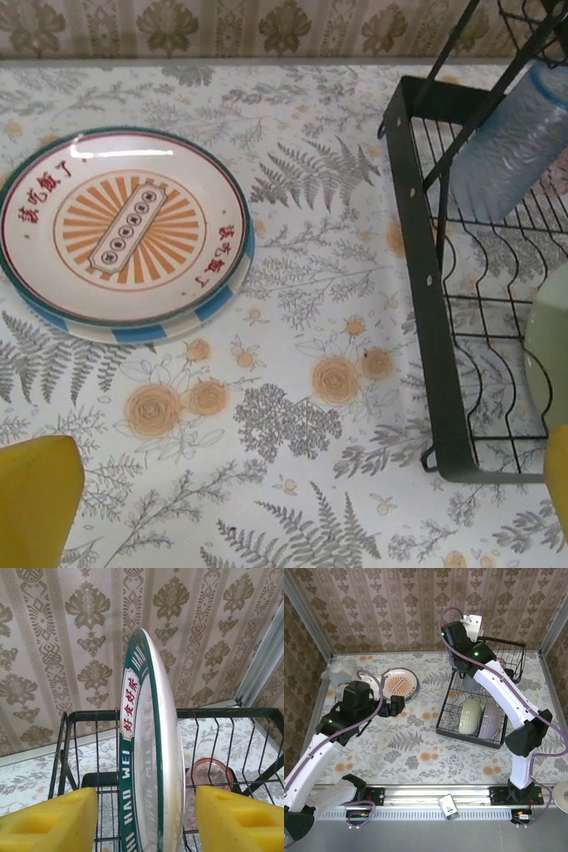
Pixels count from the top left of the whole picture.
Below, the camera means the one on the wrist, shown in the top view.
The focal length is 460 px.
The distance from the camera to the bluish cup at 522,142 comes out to 0.399 m.
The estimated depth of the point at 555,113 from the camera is 0.367 m.
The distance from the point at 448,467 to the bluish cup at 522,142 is 0.284 m.
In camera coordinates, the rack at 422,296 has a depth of 0.395 m.
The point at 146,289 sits 0.376 m from the camera.
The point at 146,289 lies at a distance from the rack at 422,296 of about 0.230 m.
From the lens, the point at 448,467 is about 0.330 m away.
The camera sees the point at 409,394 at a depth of 0.393 m.
